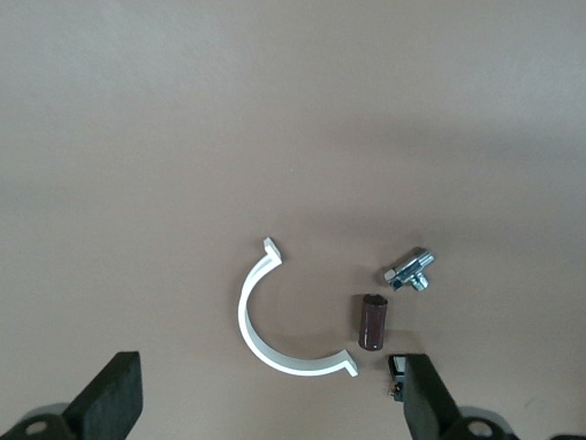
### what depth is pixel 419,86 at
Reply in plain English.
Pixel 419,86 is at a depth of 46.5 centimeters.

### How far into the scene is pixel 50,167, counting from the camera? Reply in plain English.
Pixel 50,167 lies at roughly 48.6 centimeters from the camera.

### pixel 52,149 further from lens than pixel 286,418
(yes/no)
no

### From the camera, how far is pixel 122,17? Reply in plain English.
From the lens, pixel 122,17 is about 44.2 centimeters away.

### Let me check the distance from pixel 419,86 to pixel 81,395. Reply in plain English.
A straight line from pixel 419,86 to pixel 81,395 would be 43.5 centimeters long.

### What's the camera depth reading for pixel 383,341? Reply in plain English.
The camera sees pixel 383,341 at a depth of 55.4 centimeters.

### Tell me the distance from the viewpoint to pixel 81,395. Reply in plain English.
In this image, the depth of pixel 81,395 is roughly 12.3 centimeters.

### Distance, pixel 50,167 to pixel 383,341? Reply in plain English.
The Euclidean distance from pixel 50,167 to pixel 383,341 measures 43.6 centimeters.

